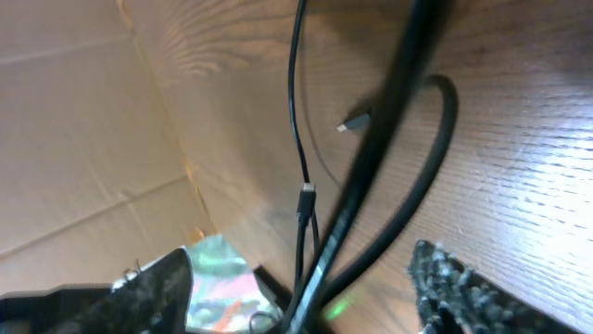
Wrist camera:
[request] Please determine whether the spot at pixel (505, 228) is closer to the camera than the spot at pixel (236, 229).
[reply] Yep.
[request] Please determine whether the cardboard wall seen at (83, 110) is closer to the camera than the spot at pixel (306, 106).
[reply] Nope.
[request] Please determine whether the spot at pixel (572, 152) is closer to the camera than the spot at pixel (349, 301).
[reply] Yep.
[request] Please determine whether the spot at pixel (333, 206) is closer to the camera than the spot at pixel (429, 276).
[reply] Nope.
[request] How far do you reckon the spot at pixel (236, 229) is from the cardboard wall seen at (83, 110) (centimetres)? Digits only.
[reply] 47.1
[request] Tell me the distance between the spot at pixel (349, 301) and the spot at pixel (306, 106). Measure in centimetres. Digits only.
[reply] 22.1
